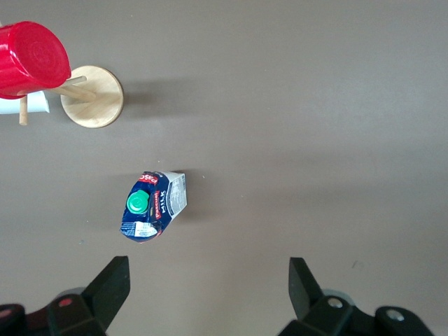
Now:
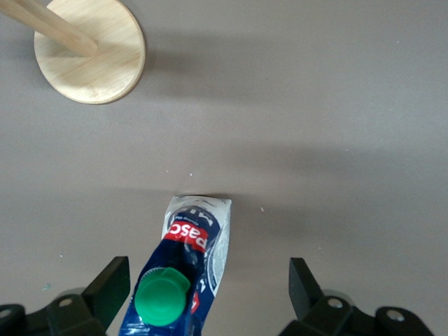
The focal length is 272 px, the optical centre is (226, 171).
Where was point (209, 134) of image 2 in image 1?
[166, 136]
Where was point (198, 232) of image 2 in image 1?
[152, 177]
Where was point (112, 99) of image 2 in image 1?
[107, 123]
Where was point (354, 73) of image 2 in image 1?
[244, 90]
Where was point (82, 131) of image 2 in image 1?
[92, 144]
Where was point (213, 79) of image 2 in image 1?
[163, 104]
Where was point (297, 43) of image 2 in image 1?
[208, 78]
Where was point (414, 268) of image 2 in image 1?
[303, 202]
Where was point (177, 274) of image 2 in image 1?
[142, 192]
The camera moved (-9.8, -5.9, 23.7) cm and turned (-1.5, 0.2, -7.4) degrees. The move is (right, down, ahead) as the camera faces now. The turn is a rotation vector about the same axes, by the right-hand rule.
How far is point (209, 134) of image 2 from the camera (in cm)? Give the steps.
Same point in image 1: (166, 136)
Lens distortion: small
With the camera's turn undone = (166, 136) rotated by (1.5, -0.2, 7.4) degrees = (170, 121)
Shift in x = 170 - 209 = -39 px
Pixels from centre = 170 - 226 = -56 px
Depth = (focal length * move right - pixels from centre * move ahead) / shift = (272 * (-9.8) - (-56) * 23.7) / (-39) = (-2665.6 - (-1327.2)) / (-39) = -1338.4 / (-39) = 34.3 cm
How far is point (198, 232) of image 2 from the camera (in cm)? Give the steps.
Same point in image 1: (152, 177)
Lens distortion: small
With the camera's turn undone = (152, 177) rotated by (1.5, -0.2, 7.4) degrees = (151, 160)
Shift in y = 160 - 232 = -72 px
Pixels from centre = 160 - 171 = -11 px
Depth = (focal length * move down - pixels from centre * move ahead) / shift = (272 * (-5.9) - (-11) * 23.7) / (-72) = (-1604.8 - (-260.7)) / (-72) = -1344.1 / (-72) = 18.7 cm
